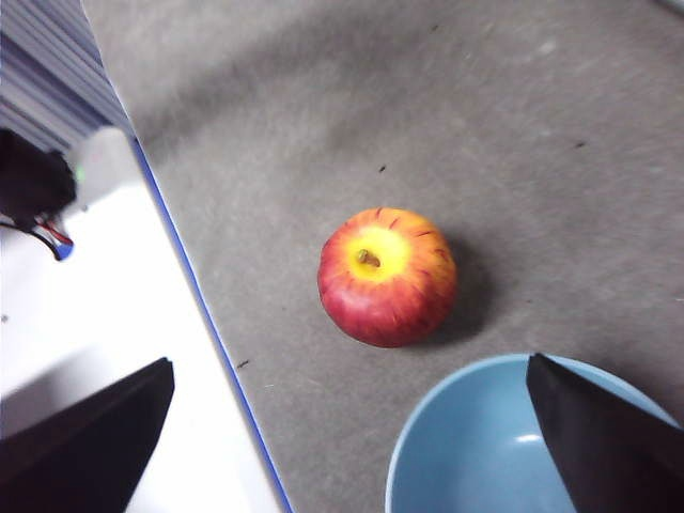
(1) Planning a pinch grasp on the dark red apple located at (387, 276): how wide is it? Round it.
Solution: roughly 7 centimeters
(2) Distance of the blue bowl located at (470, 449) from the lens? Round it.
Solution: Maybe 23 centimeters.
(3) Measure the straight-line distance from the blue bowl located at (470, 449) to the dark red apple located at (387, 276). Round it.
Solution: That's roughly 9 centimeters.
